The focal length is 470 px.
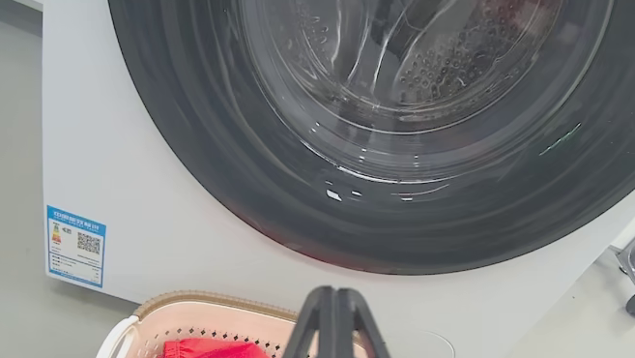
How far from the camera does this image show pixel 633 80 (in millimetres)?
358

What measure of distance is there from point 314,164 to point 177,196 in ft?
0.499

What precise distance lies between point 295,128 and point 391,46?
111mm

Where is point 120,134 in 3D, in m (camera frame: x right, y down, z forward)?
(-0.182, -0.040, 0.448)

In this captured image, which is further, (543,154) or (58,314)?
(58,314)

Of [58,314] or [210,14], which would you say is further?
[58,314]

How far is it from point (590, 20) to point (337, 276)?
32.2cm

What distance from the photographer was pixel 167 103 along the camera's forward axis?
0.393 m

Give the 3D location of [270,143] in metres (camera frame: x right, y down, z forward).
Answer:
(-0.040, -0.028, 0.409)

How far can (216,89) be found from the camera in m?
0.393

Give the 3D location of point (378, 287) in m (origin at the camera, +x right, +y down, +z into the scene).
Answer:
(0.069, 0.122, 0.510)

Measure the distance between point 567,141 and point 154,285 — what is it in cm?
45.2

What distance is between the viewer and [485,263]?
0.426m

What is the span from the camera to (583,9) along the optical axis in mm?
374

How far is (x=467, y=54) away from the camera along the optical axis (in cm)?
42.4

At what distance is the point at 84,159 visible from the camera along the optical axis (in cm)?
46.5

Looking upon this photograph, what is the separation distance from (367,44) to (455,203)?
161 mm

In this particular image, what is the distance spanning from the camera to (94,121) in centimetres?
44.5

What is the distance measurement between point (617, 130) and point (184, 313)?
415 millimetres

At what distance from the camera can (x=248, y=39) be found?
0.413 m

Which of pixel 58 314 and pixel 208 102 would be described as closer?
pixel 208 102
